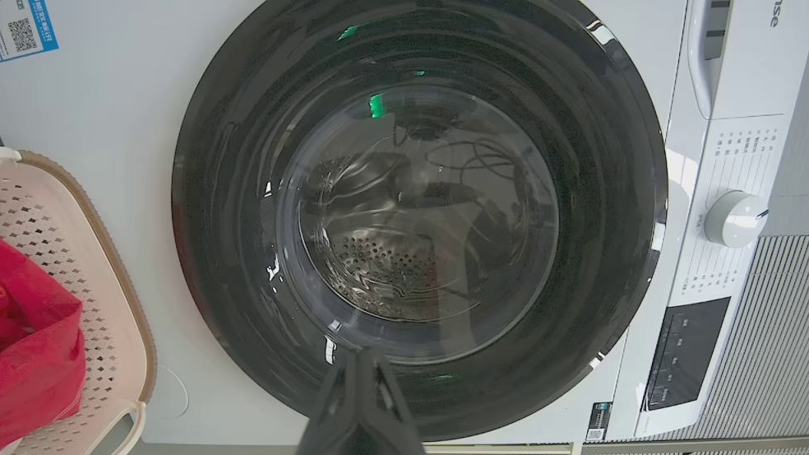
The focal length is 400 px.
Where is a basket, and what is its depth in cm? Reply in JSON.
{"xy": [3, 188], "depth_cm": 33.2}
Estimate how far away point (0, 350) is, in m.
0.311
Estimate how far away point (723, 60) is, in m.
0.307
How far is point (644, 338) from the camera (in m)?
0.434
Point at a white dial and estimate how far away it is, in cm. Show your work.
Pixel: (737, 212)
Edge pixels: (729, 247), (743, 192)
Size in the image = sqrt((743 - 729)^2 + (247 - 192)^2) = 57 px
Actual size: about 5.3 cm
Distance from the camera = focal length * actual size / size in the image = 400 * 5.3 / 57 = 37.2 cm
